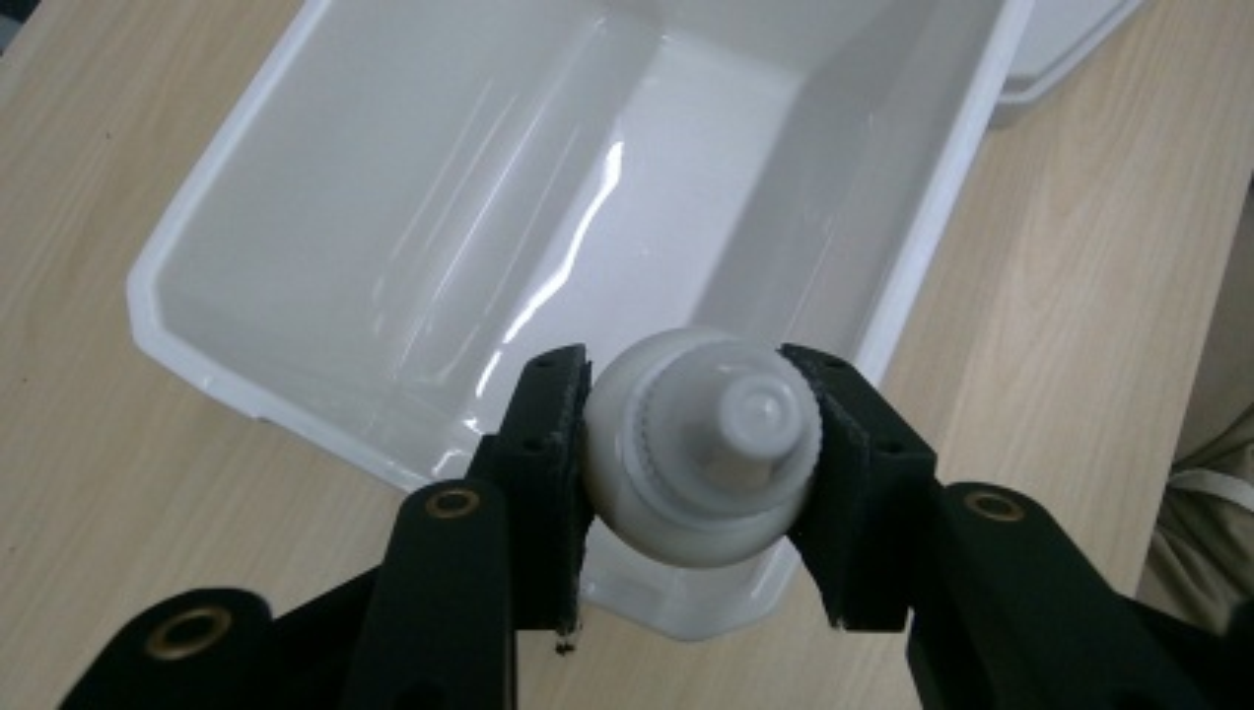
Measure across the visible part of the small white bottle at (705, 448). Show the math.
Actual span ≈ 3.0 cm
Endpoints: (590, 448), (817, 448)
Apparent span = 817 − 590 = 227 px
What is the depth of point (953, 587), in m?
0.064
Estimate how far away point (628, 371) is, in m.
0.088
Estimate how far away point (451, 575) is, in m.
0.059
